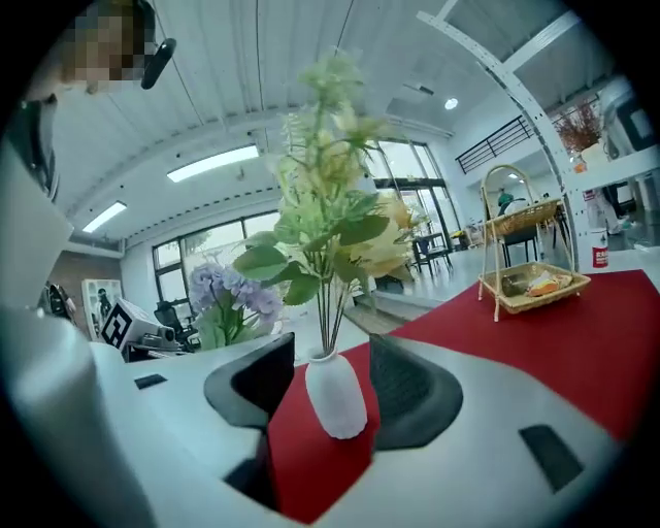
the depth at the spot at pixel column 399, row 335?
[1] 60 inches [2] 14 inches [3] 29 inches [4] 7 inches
2

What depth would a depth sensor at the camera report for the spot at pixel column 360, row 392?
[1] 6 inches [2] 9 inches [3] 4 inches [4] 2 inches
1

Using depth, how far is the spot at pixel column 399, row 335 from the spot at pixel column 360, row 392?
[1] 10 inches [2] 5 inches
1

